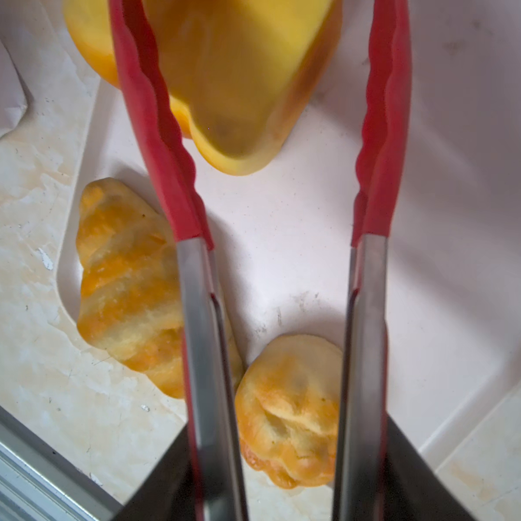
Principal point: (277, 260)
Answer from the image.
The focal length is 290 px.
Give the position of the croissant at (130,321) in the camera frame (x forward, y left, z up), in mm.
[146, 77, -30]
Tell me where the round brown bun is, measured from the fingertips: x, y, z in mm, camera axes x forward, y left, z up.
[51, -2, -11]
